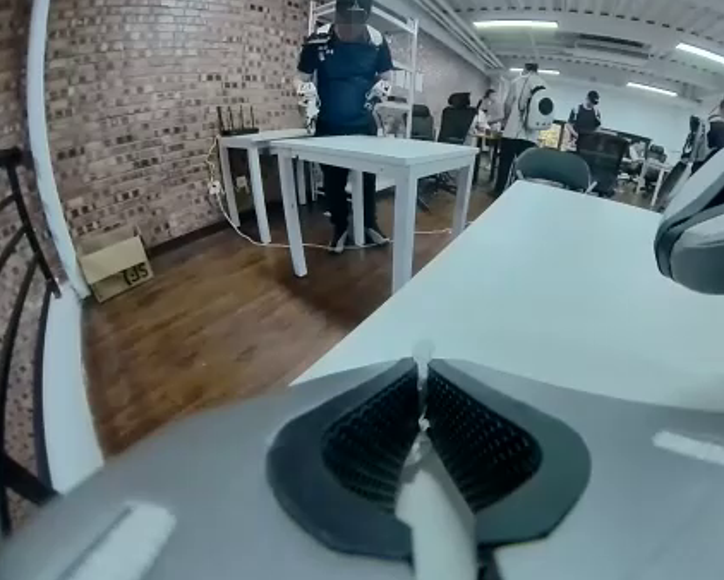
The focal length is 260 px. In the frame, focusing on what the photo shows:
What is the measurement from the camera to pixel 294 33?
64.62 inches

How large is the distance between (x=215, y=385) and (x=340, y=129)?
1.419 m

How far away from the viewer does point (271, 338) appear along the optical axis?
120.7 centimetres

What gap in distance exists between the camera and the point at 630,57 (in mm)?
1814

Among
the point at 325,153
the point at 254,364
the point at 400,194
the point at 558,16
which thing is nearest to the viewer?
the point at 400,194

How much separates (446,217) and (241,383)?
6.784ft

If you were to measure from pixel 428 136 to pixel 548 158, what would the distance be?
2492mm

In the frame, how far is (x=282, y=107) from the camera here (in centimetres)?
195.6

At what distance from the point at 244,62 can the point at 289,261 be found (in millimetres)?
1604

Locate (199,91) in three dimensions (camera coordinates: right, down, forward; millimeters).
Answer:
(-1236, -1302, 1432)

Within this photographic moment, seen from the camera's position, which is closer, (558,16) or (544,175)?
(544,175)

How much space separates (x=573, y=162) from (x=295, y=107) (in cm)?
230.8

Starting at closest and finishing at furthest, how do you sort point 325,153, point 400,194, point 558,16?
point 400,194
point 325,153
point 558,16

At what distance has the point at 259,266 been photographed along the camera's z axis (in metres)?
1.660

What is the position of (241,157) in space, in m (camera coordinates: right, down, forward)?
(-1.018, -1.014, 1.896)

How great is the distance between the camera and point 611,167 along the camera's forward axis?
5.072 ft

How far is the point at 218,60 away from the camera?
54.91 inches

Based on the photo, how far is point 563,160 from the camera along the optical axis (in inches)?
38.01

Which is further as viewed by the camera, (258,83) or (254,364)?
(258,83)

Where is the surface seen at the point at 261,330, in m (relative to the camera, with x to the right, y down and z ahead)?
(-0.473, 0.196, 1.252)

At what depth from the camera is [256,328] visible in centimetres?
125.9

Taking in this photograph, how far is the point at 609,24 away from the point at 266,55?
4883 mm

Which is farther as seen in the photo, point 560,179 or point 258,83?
point 258,83
